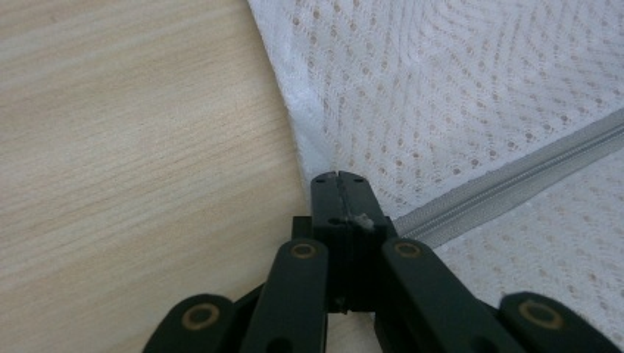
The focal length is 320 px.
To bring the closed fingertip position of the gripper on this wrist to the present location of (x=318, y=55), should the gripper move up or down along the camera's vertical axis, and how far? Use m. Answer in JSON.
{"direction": "up", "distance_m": 0.051}

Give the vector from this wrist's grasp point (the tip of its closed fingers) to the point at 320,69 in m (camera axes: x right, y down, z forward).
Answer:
(-0.007, -0.046, 0.001)

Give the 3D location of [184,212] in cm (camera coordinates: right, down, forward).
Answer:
(-4.1, 1.1, 10.2)

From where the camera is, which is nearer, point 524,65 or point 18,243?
point 18,243

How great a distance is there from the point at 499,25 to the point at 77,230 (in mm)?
174

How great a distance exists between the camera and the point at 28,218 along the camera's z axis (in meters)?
0.09

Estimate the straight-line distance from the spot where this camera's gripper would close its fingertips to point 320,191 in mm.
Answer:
29

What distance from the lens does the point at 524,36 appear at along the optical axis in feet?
0.45

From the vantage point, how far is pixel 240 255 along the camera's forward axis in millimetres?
106

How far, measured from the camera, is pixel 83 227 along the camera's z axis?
9.6 cm

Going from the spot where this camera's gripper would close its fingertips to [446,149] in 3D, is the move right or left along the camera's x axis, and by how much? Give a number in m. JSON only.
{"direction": "right", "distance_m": 0.041}

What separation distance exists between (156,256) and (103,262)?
1.5cm

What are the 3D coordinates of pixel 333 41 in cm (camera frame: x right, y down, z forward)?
(0.8, -4.9, 11.5)

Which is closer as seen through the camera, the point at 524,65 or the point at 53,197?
the point at 53,197

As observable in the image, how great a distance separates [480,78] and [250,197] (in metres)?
0.10

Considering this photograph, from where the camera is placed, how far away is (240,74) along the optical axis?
0.364 ft

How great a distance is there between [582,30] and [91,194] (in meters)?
0.20

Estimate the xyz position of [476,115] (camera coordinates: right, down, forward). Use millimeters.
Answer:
(66, -25, 128)

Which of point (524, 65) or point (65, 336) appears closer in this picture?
point (65, 336)

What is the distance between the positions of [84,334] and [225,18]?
0.365ft

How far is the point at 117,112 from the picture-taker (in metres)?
0.10

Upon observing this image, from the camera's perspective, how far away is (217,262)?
104mm

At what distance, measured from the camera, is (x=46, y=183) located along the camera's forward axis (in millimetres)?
96

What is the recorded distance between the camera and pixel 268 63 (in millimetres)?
114

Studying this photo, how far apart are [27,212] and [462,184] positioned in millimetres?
146
